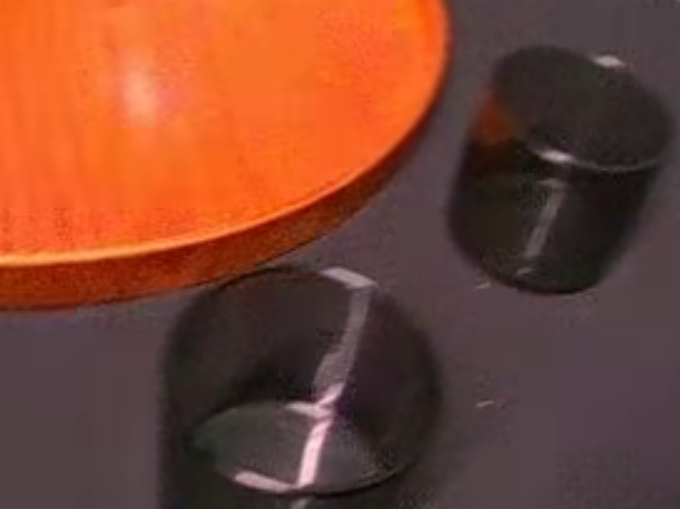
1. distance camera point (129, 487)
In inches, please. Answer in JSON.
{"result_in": 10.3}
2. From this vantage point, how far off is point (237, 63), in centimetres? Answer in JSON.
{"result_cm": 39.3}
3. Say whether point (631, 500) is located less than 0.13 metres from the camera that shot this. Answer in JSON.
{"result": false}
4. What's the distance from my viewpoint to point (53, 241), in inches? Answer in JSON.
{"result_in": 12.3}
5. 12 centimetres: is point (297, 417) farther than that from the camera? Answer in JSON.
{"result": true}
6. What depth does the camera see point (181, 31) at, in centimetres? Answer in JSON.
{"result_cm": 40.2}
